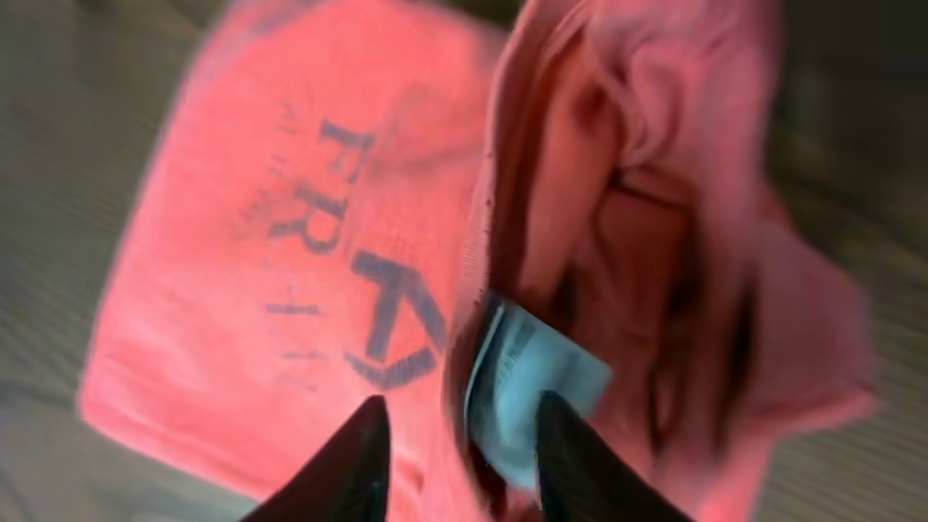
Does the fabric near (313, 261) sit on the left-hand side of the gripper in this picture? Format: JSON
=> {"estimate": true}
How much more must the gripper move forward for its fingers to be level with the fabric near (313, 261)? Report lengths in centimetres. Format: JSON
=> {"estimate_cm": 5.2}
